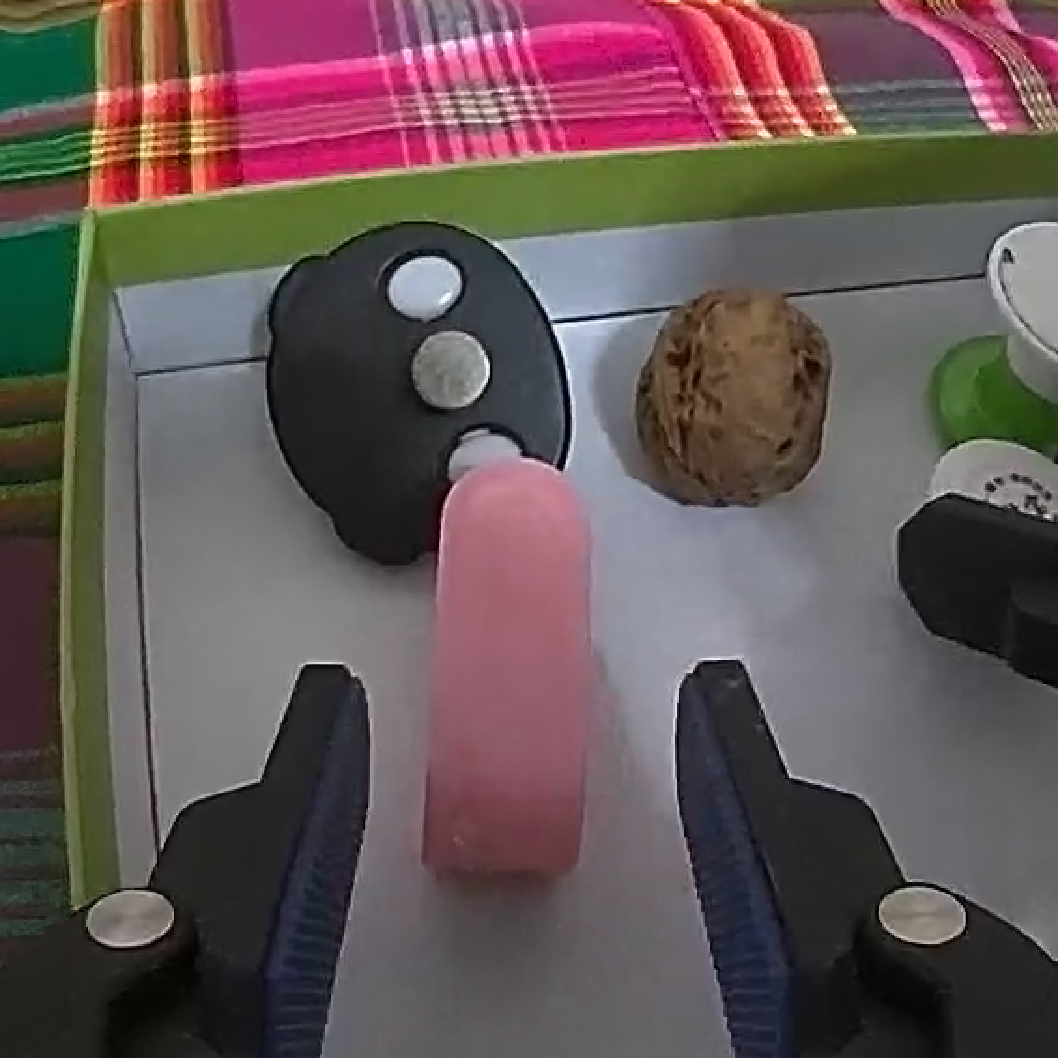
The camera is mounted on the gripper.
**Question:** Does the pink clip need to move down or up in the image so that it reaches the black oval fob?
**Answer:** up

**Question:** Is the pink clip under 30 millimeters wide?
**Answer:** yes

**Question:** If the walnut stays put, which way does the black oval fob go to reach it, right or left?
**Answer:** right

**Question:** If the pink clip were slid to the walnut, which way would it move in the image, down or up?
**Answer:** up

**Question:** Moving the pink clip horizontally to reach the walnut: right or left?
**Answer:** right

